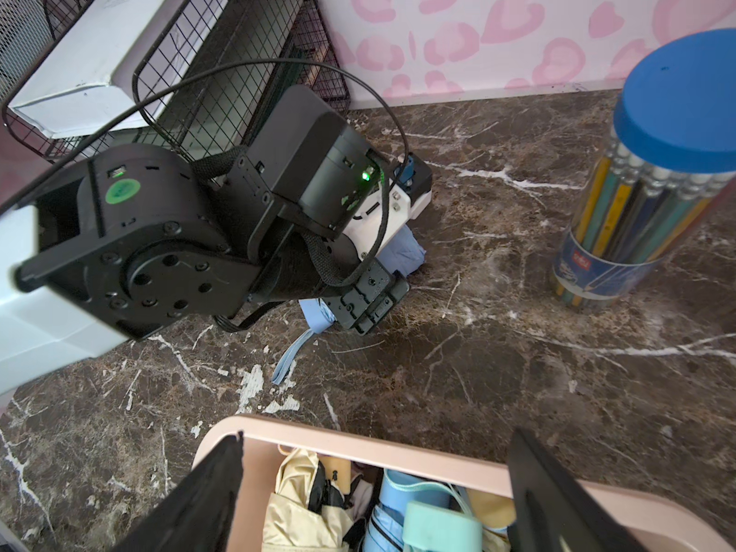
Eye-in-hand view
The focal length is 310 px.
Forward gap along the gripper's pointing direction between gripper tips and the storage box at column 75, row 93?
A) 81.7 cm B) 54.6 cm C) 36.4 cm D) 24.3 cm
D)

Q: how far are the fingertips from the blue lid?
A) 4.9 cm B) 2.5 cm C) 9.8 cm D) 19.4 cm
D)

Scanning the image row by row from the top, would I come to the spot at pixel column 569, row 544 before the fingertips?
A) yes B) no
B)

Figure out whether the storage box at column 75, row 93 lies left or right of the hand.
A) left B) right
A)

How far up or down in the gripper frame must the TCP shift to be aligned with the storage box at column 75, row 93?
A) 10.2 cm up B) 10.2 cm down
A)

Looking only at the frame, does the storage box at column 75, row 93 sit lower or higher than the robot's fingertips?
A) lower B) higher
B)

